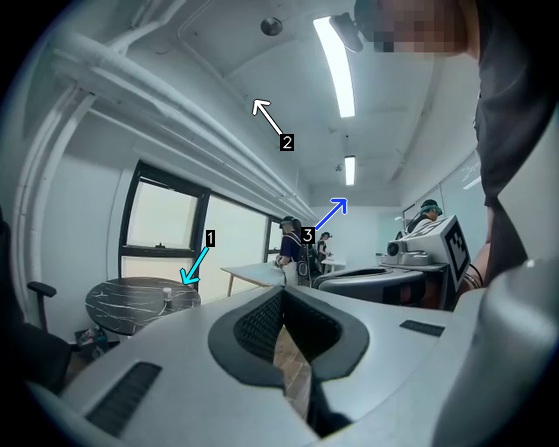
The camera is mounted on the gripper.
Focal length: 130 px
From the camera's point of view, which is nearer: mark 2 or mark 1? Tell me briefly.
That's mark 1.
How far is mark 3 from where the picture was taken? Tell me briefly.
Looks like 4.08m.
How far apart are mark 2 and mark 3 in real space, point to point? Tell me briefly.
Best guess: 3.67m.
